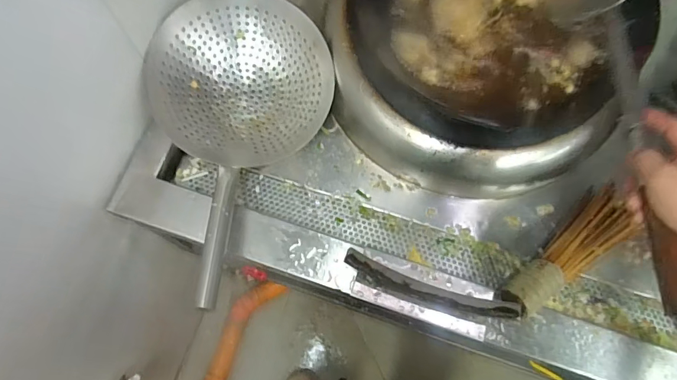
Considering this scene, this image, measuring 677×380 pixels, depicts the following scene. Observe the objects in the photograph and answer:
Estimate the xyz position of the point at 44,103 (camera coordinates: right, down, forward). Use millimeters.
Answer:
(-404, -119, 612)

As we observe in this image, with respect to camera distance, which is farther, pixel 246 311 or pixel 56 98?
pixel 246 311

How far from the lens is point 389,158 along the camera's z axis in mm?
768

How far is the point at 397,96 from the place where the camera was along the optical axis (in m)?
0.67

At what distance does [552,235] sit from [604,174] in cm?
15.0

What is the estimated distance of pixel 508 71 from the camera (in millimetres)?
684

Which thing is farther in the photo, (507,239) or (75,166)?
(507,239)

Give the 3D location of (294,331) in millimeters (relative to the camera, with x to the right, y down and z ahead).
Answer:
(-144, 464, 1453)

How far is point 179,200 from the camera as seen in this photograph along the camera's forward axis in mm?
733

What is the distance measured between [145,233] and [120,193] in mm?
182

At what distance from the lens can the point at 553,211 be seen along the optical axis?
0.77 metres

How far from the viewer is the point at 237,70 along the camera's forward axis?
80.5cm

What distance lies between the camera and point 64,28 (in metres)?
0.60

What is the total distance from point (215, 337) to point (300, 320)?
0.28 metres

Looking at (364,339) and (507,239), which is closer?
(507,239)

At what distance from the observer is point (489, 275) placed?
2.394ft

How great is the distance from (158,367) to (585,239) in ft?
3.49

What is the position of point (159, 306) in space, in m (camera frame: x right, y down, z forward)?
(-0.427, 0.279, 1.064)

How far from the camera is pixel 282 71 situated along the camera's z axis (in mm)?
802

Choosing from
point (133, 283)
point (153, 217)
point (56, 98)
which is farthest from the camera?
point (133, 283)

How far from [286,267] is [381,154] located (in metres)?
0.25

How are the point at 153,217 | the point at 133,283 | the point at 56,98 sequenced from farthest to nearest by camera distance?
1. the point at 133,283
2. the point at 153,217
3. the point at 56,98

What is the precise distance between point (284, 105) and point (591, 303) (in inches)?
23.90
